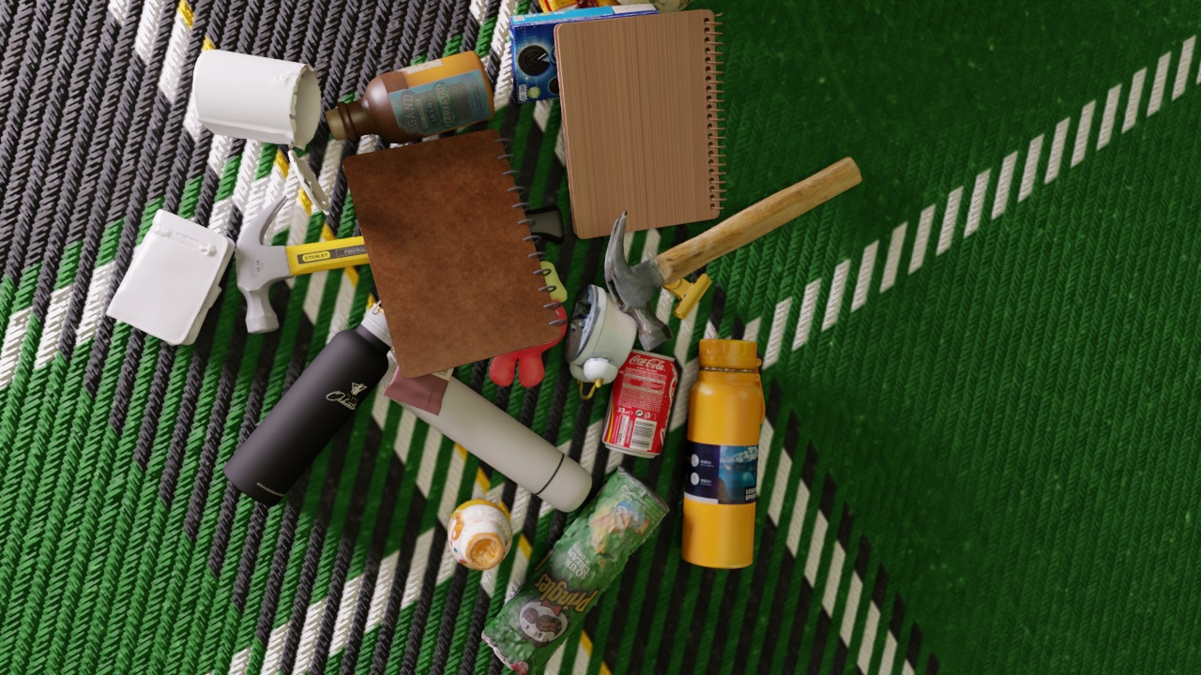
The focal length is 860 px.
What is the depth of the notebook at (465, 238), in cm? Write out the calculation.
Edges: (423, 142), (483, 359)
Real span parallel to the image plane: about 21.9 cm
Span in pixels = sqrt((483 - 423)^2 + (359 - 142)^2) = 225 px
Distance from the camera = focal length * real span / span in pixels = 860 * 21.9 / 225 = 83.7 cm
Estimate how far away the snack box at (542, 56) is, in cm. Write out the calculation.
Edges: (510, 29), (658, 12)
Real span parallel to the image plane: about 15.1 cm
Span in pixels = sqrt((658 - 510)^2 + (29 - 12)^2) = 149 px
Distance from the camera = focal length * real span / span in pixels = 860 * 15.1 / 149 = 87.2 cm
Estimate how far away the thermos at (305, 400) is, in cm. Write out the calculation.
Edges: (384, 315), (236, 489)
Real span parallel to the image plane: about 22.0 cm
Span in pixels = sqrt((384 - 236)^2 + (489 - 315)^2) = 228 px
Distance from the camera = focal length * real span / span in pixels = 860 * 22.0 / 228 = 83.0 cm
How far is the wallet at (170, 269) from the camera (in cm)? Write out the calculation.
Edges: (202, 225), (148, 334)
Real span parallel to the image plane: about 11.5 cm
Span in pixels = sqrt((202 - 148)^2 + (334 - 225)^2) = 122 px
Distance from the camera = focal length * real span / span in pixels = 860 * 11.5 / 122 = 81.1 cm
